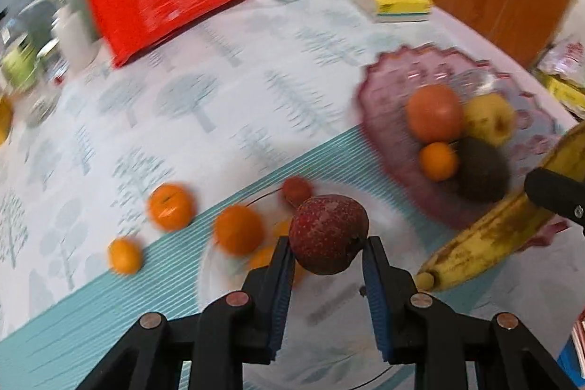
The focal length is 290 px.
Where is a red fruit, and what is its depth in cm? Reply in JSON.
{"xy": [328, 235], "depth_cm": 10.1}
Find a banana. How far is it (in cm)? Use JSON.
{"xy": [514, 215], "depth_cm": 13.3}
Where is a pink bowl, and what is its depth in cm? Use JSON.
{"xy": [532, 131], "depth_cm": 30.8}
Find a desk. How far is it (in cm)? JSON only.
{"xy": [232, 79], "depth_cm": 36.6}
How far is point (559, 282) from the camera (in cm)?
24.2
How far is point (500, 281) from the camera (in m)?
0.244
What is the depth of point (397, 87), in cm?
32.5
